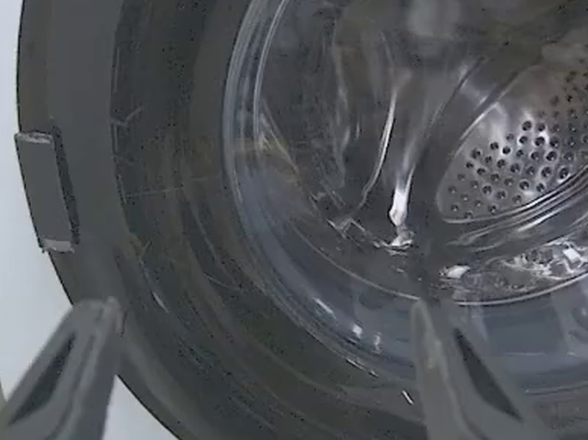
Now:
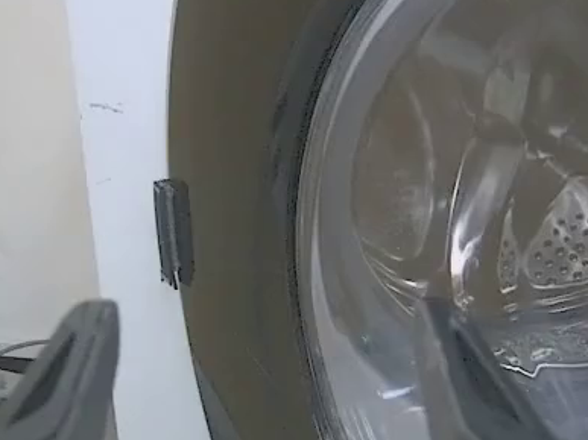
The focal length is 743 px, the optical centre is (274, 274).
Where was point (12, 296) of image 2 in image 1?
out of view
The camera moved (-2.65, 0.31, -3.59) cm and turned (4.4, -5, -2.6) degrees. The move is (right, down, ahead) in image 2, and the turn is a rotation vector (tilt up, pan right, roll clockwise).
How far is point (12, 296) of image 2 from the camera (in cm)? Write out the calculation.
Same point in image 1: out of view, so can't triangulate
Estimated depth ≈ 114.4 cm
